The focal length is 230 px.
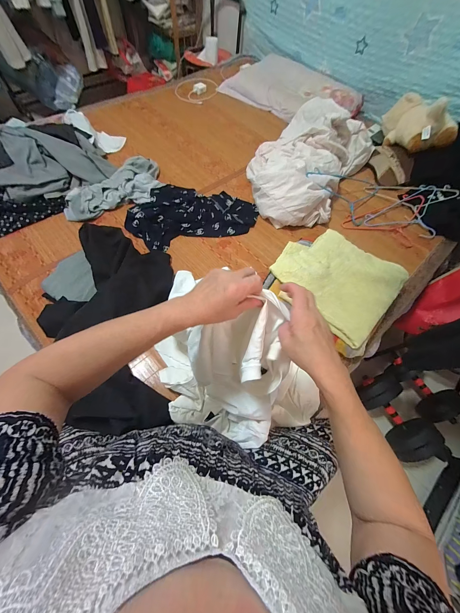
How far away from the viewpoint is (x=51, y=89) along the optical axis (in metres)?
1.583

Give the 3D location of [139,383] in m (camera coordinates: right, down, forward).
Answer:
(-0.243, 0.206, 0.626)

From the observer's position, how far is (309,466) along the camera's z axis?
0.511 metres

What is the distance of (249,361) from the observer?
0.377 metres

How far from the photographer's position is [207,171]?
1.086 meters

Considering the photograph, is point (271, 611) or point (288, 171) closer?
point (271, 611)

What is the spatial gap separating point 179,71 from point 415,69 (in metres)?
1.586

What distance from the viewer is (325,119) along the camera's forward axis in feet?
3.119

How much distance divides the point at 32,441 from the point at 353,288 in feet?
2.563

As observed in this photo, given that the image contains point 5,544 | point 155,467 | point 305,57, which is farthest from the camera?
point 305,57

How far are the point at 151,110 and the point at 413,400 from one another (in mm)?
1981

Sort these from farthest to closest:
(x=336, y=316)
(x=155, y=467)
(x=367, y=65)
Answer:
(x=367, y=65) → (x=336, y=316) → (x=155, y=467)

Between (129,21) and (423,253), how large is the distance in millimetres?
2543

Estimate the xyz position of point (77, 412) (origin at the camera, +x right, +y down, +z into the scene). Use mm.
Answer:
(-356, 247, 546)

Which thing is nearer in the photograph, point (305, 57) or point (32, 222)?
point (32, 222)

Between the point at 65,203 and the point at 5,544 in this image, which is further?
the point at 65,203

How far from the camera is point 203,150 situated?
1139 mm

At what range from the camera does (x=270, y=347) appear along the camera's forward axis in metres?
0.400

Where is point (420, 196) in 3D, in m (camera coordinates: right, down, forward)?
(0.817, -0.470, 1.003)

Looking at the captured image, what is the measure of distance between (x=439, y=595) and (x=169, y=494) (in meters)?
0.265

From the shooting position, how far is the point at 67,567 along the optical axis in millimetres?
142

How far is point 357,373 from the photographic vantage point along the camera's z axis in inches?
47.00

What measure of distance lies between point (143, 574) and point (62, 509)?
3.06 inches
